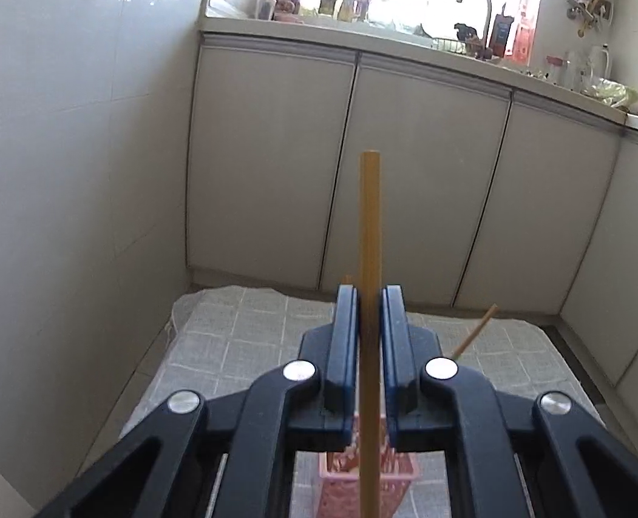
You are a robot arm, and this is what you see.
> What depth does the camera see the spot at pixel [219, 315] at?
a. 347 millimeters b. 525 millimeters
b
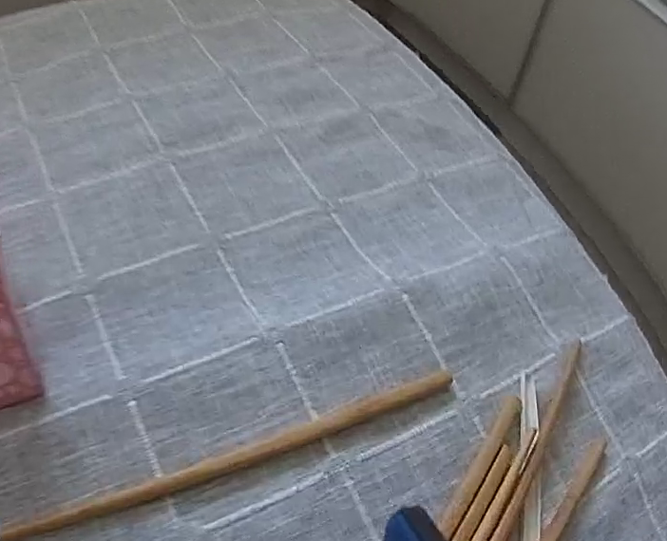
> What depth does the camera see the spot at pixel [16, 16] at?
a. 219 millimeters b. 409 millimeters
b
